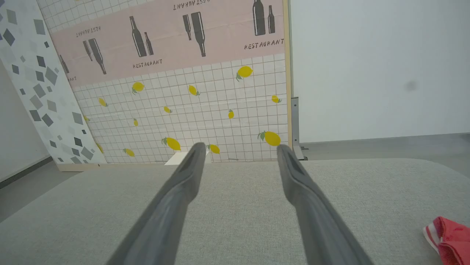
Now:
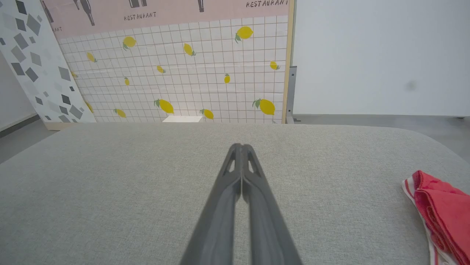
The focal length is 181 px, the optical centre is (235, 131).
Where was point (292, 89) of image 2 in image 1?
[296, 119]
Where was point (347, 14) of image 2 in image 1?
[342, 46]
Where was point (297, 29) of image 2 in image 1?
[295, 63]
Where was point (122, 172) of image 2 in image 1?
[125, 228]
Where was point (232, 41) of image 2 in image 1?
[234, 80]
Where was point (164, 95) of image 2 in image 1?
[171, 134]
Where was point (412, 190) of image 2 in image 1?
[435, 239]
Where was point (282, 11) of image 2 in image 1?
[279, 50]
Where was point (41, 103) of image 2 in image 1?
[54, 146]
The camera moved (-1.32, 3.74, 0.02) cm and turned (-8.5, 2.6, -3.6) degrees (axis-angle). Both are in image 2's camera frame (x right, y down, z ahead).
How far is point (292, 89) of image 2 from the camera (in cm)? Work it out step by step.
In image 1: (296, 119)
Lens distortion: small
With the camera's turn undone = (296, 119) rotated by (8.5, -2.6, 3.6) degrees = (290, 96)
Shift in y = 96 - 89 = 7 px, too small to triangulate
Depth ≈ 104.6 cm
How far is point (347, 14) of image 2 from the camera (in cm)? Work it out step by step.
In image 1: (342, 46)
Lens distortion: small
With the camera's turn undone = (342, 46) rotated by (8.5, -2.6, 3.6) degrees = (346, 21)
Shift in y = 21 - 14 = 7 px, too small to triangulate
Depth ≈ 86.0 cm
